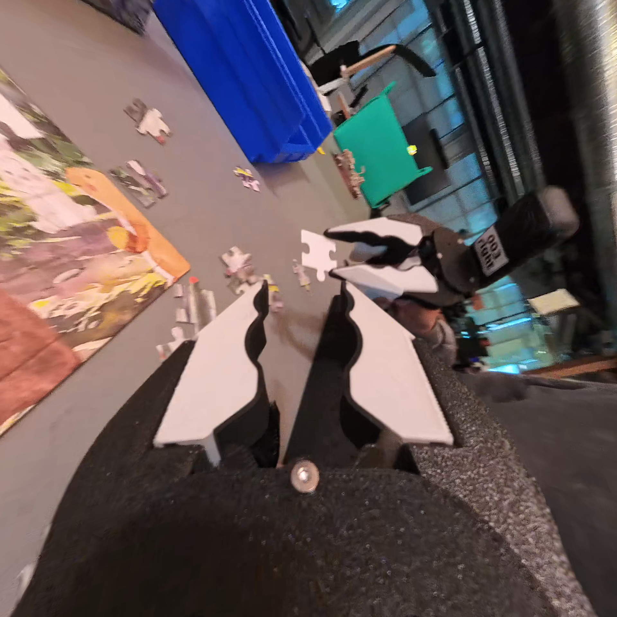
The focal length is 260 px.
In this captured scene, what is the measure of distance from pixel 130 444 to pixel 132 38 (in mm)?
395

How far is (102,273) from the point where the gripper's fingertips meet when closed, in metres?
0.124

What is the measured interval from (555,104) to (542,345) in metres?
3.750

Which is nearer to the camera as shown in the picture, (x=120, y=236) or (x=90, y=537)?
(x=90, y=537)

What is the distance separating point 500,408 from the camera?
0.298m

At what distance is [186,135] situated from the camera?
278 millimetres

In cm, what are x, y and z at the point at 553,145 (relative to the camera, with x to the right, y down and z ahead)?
(323.7, -215.3, 342.4)

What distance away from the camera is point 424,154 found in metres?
4.974

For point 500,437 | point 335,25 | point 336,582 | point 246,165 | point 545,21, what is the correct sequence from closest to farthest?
1. point 336,582
2. point 500,437
3. point 246,165
4. point 545,21
5. point 335,25

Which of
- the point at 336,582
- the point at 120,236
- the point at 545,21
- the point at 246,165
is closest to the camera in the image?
the point at 336,582

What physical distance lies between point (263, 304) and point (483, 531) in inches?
3.90

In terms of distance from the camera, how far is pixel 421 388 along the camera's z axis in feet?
0.245

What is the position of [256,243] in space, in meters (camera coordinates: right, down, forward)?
(-0.063, -0.078, 0.310)

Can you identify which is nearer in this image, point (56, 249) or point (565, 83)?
point (56, 249)

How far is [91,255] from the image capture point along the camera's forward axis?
0.154m

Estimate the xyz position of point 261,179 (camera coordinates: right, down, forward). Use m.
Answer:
(-0.070, -0.195, 0.390)

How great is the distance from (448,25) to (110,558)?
21.328 feet

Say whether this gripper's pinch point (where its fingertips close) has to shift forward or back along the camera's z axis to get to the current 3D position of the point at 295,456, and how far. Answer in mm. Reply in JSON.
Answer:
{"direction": "forward", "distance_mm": 63}

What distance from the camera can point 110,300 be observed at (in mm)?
154

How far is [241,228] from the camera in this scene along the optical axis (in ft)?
0.977

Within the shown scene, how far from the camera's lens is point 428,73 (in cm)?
121.1

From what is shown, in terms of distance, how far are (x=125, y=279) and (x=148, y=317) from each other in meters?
0.028

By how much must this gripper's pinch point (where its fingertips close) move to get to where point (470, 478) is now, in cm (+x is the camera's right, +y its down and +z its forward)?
(3.4, 5.0, -9.8)

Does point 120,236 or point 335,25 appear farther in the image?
point 335,25

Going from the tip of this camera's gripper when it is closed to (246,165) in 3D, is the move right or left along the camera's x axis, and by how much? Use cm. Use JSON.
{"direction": "left", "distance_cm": 8.7}

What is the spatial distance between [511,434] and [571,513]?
0.072m

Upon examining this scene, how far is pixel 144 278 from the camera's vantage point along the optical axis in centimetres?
17.6
